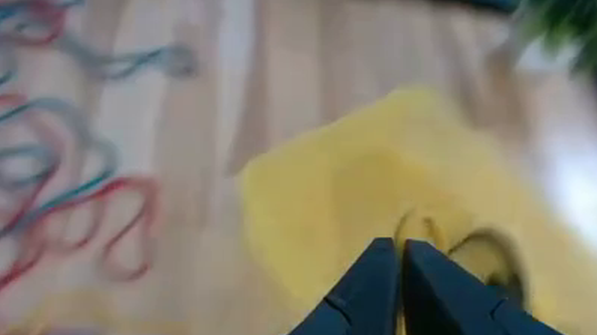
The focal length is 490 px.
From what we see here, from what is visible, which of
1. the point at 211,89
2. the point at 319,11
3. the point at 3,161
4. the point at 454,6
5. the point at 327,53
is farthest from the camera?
the point at 454,6

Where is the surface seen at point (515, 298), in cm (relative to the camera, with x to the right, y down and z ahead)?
(16.7, 10.1, 35.8)

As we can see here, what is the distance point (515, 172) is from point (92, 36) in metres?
0.40

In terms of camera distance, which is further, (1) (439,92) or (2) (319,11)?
(2) (319,11)

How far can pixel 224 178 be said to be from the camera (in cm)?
38.4

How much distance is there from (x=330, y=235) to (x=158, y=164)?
13.7 cm

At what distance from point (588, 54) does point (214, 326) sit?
17.90 inches

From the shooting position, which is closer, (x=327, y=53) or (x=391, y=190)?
(x=391, y=190)

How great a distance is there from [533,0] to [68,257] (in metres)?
0.48

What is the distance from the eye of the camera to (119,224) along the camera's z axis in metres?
0.35

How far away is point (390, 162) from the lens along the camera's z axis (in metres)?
0.42

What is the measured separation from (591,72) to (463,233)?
0.34m

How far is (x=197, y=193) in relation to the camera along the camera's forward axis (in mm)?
371

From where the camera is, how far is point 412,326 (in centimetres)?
9.1

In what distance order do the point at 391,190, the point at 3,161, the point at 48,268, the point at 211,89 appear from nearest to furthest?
the point at 48,268 → the point at 3,161 → the point at 391,190 → the point at 211,89

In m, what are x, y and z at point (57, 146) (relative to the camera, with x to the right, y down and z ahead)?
(-0.168, -0.015, 0.371)

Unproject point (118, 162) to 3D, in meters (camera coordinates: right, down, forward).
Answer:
(-0.128, -0.003, 0.372)

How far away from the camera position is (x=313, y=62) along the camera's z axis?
0.48 meters

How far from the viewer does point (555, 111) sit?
1.700 ft

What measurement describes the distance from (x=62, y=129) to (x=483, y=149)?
0.36 meters

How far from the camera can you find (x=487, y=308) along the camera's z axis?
6.9cm

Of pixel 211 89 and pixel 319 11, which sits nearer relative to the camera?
pixel 211 89

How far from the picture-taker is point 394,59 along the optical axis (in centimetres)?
51.0
